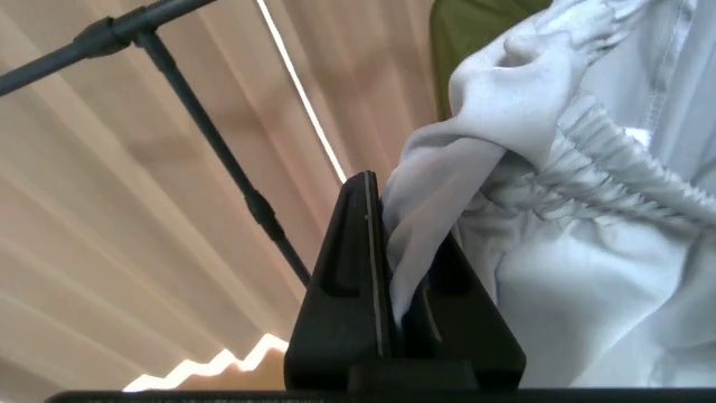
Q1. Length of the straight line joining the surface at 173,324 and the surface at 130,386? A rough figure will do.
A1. 45 centimetres

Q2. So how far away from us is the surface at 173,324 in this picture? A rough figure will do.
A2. 111 centimetres

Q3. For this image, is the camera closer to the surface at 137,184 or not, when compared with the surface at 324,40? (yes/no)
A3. No

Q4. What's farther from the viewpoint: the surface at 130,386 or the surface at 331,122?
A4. The surface at 130,386

